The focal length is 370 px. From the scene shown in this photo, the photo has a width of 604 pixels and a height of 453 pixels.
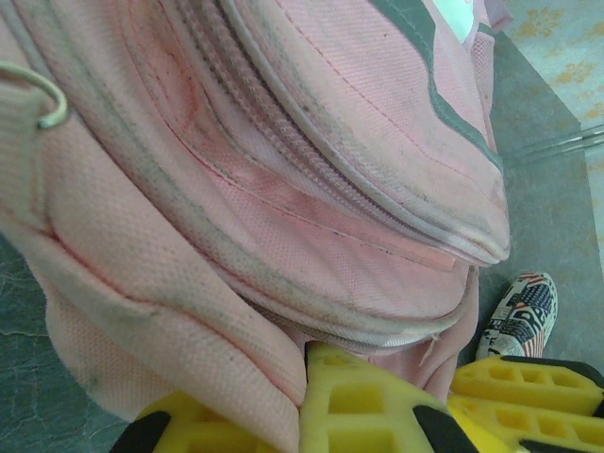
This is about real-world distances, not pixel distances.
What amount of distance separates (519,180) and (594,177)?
40.5cm

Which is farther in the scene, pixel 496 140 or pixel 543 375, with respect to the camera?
pixel 496 140

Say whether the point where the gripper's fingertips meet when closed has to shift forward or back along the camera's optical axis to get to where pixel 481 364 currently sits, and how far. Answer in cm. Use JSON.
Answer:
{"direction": "forward", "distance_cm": 7.8}

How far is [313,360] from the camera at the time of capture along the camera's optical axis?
79 millimetres

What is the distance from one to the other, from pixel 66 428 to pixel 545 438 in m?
0.170

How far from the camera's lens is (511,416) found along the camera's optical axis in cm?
13.9

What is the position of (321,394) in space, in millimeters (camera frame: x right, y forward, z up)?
(4, 67, -30)

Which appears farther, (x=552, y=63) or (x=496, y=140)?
(x=552, y=63)

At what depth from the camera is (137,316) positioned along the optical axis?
0.061 m

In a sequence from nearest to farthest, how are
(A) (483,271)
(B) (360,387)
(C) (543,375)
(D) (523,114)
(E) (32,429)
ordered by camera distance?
1. (B) (360,387)
2. (E) (32,429)
3. (C) (543,375)
4. (A) (483,271)
5. (D) (523,114)

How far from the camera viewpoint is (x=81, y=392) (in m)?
0.138

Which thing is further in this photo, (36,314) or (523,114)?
(523,114)

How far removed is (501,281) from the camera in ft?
1.227

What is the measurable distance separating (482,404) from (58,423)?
16.2 centimetres

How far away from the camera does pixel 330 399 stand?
6.8cm

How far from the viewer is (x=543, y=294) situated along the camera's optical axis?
33.9 cm

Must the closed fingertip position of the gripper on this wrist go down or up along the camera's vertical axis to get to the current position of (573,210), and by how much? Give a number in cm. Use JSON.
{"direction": "up", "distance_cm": 6.0}

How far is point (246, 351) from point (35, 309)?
0.112 metres

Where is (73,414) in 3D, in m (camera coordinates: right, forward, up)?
(-0.082, 0.135, -0.069)

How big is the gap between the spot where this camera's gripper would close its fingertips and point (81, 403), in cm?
9.8

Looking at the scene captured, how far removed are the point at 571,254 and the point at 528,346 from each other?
315mm

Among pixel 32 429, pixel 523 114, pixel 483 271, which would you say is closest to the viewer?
pixel 32 429

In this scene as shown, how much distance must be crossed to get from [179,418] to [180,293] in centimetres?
2.1

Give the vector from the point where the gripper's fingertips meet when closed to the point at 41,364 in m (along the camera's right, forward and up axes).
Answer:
(-0.093, 0.038, -0.015)

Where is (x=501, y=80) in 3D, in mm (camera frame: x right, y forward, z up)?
(259, 466, 186)

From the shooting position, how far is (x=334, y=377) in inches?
2.86

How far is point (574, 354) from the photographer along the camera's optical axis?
0.474m
